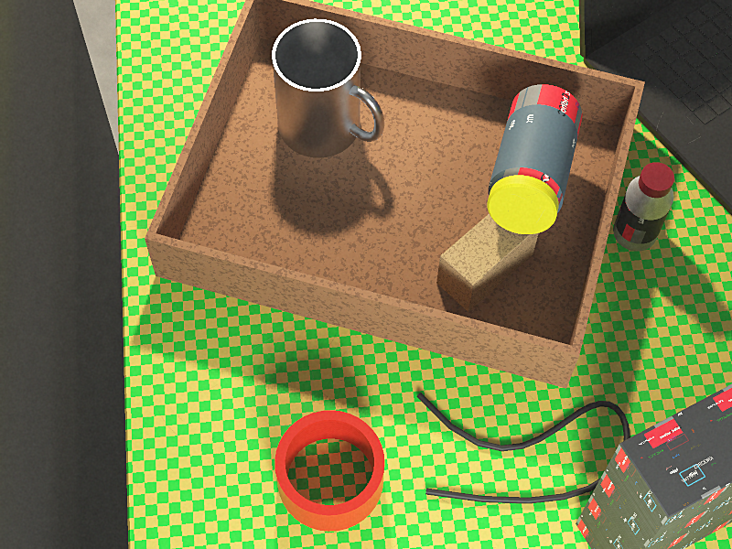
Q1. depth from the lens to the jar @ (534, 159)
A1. 3.8 ft

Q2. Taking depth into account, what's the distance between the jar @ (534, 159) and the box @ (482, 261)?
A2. 0.3 ft

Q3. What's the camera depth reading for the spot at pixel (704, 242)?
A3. 4.1 ft

